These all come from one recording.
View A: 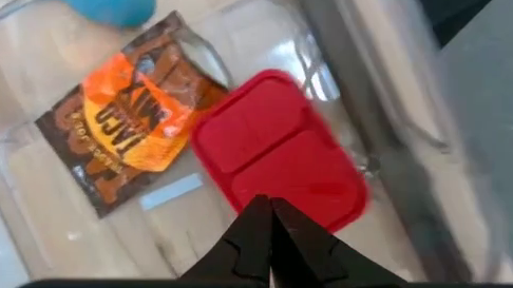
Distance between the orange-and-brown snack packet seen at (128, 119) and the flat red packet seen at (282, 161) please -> Around 4.8 inches, point to point.
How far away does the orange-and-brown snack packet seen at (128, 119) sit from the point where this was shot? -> 8.2 inches or so.
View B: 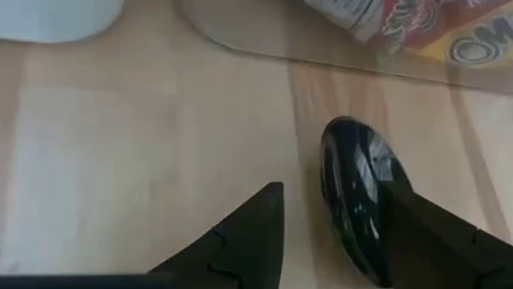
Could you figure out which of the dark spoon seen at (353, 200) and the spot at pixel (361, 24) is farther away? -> It would be the spot at pixel (361, 24).
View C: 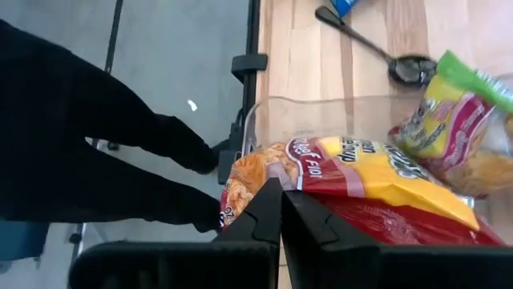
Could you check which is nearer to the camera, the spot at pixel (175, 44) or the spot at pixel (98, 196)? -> Closer: the spot at pixel (98, 196)
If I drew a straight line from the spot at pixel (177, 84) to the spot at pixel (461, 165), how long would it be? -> Best guess: 58.8 inches.
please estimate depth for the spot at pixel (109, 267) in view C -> Somewhere near 1.4 inches.
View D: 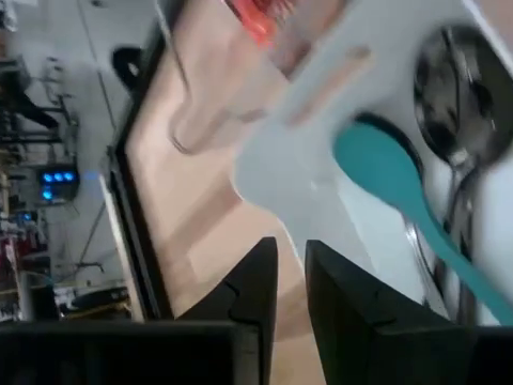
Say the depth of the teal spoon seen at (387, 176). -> 7.4 inches.
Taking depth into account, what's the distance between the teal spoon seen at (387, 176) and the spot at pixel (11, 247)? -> I'd say 191.1 inches.
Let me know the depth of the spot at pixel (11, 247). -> Its depth is about 157.8 inches.
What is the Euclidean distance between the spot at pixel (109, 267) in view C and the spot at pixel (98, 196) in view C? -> Best guess: 26.6 inches.
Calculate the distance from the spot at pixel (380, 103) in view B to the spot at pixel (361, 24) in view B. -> approx 1.7 inches
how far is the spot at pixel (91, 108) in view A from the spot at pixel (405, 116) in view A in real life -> It comes to 7.4 inches.
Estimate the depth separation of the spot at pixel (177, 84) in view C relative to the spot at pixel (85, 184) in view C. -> Looks like 37.4 inches.
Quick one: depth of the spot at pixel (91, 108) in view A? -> Somewhere near 8.4 inches.
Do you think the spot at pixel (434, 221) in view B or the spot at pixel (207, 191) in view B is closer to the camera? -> Should be the spot at pixel (434, 221) in view B.
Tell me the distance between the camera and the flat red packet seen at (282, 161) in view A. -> I'd say 5.0 inches.
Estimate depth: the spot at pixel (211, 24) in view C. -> About 59.6 inches.
